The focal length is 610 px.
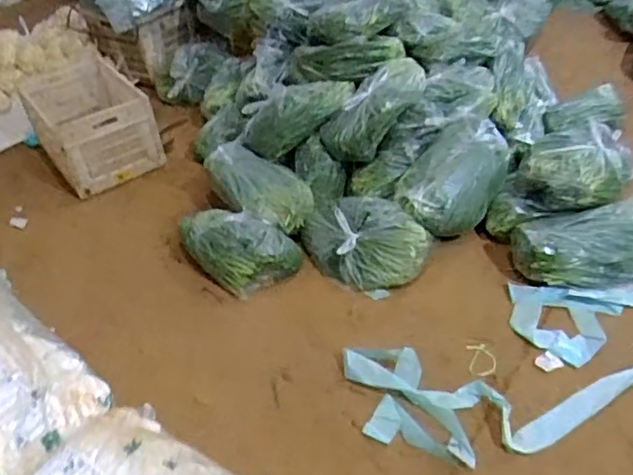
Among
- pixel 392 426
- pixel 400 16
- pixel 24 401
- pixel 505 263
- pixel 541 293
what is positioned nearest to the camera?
pixel 24 401

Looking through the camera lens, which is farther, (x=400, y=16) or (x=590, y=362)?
(x=400, y=16)

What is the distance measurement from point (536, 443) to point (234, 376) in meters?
0.806

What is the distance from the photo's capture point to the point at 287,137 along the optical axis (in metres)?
2.118

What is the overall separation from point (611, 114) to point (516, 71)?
41.3cm

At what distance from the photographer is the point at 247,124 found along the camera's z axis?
7.050ft

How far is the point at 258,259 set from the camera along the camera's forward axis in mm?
1844

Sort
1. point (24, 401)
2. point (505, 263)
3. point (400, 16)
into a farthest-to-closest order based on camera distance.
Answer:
point (400, 16), point (505, 263), point (24, 401)

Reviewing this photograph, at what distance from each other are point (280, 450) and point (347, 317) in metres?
0.436

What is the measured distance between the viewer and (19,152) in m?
2.661

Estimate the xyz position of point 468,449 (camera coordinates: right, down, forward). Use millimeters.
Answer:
(355, 492, 1405)

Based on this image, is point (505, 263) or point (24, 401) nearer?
point (24, 401)

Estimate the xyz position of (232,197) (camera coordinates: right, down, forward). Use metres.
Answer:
(-0.285, -0.137, 2.059)

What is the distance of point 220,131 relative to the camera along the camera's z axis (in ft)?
7.948

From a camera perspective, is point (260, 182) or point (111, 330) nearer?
point (111, 330)

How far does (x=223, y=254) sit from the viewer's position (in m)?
1.887

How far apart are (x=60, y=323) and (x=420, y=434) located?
114.9 cm

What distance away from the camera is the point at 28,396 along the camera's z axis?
1.027m

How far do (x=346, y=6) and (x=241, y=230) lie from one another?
0.918 meters

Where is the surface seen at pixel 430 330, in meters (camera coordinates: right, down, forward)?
(0.320, 0.262, 1.695)

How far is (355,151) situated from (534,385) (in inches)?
37.10

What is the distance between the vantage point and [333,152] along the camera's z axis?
2.060m

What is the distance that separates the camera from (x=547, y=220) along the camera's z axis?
70.51 inches
